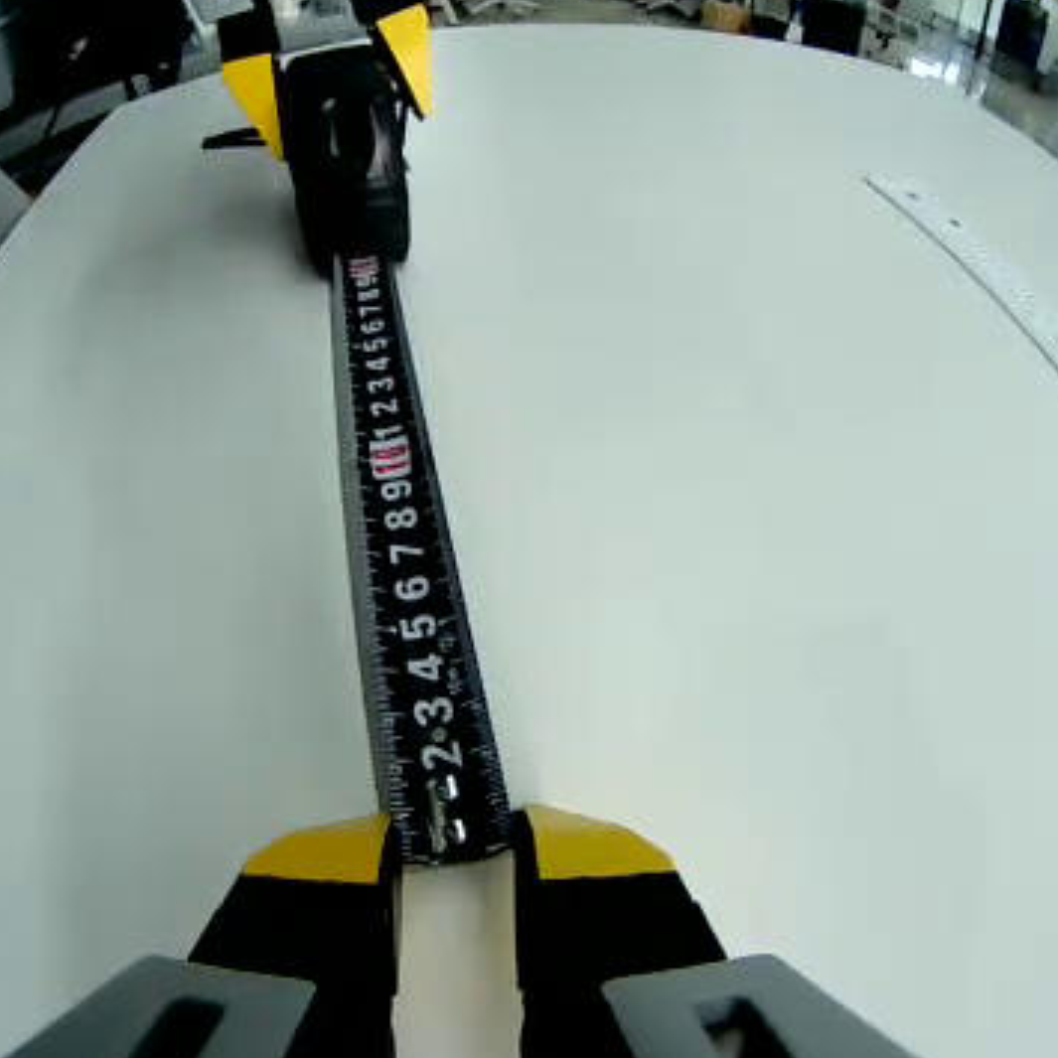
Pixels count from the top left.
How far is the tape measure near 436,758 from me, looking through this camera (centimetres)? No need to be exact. Approximately 12 centimetres.
